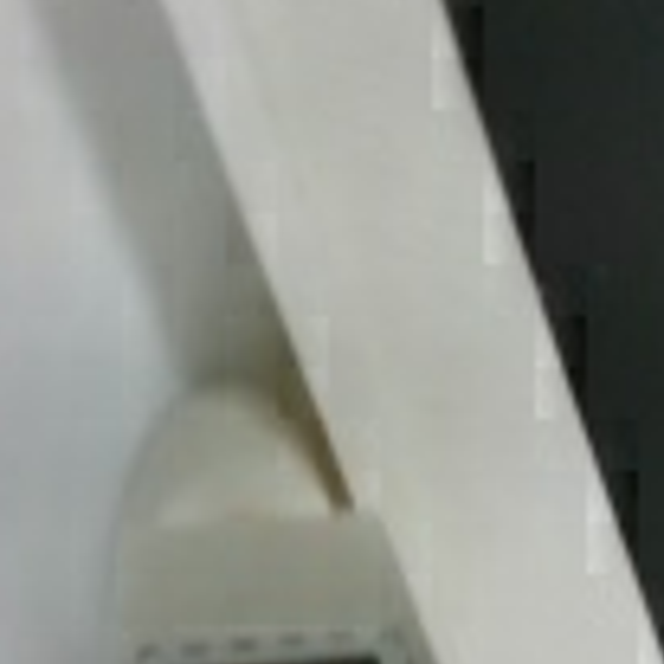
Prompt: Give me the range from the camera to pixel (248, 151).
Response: The camera is 12.3 centimetres from pixel (248, 151).

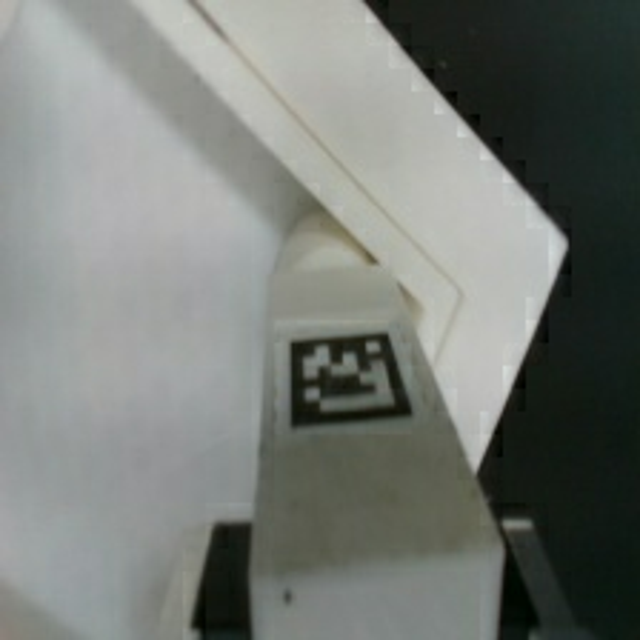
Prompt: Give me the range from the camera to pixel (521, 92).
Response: The camera is 14.2 centimetres from pixel (521, 92).

